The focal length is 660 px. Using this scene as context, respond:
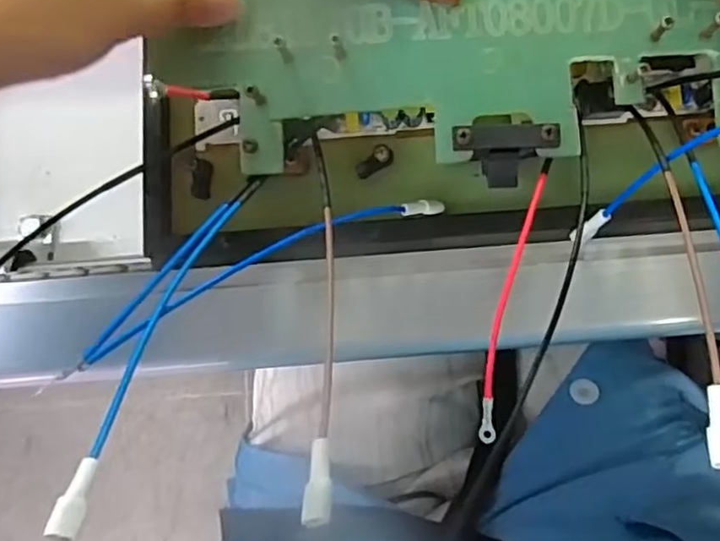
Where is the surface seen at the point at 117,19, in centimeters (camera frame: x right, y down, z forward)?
(-9.0, -9.4, 24.8)

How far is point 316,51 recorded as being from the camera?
278mm

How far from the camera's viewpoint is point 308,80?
0.915ft

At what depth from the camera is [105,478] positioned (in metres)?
1.135

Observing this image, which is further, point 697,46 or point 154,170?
point 154,170

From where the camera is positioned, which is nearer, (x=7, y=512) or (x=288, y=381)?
(x=288, y=381)

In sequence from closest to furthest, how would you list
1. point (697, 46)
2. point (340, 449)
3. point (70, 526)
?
point (70, 526) < point (697, 46) < point (340, 449)

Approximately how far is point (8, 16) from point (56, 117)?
27.3 centimetres

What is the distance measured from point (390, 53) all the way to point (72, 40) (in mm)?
121

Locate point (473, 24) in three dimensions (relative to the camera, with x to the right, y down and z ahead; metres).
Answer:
(0.049, -0.106, 0.270)

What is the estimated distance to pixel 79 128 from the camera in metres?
0.482

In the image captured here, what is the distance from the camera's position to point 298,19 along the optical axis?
279mm

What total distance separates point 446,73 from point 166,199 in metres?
0.151

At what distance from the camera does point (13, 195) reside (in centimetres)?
46.5

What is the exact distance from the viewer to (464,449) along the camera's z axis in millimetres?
471

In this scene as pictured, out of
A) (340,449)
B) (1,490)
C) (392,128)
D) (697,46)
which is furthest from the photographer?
(1,490)

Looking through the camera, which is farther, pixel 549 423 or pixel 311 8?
pixel 549 423

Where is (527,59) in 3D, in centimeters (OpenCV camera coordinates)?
(7.2, -9.1, 26.9)

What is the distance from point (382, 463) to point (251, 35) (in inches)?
11.70

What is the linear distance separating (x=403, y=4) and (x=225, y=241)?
0.137 meters

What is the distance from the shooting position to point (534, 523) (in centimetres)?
42.3

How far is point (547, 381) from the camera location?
0.481 m

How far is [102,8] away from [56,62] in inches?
1.06
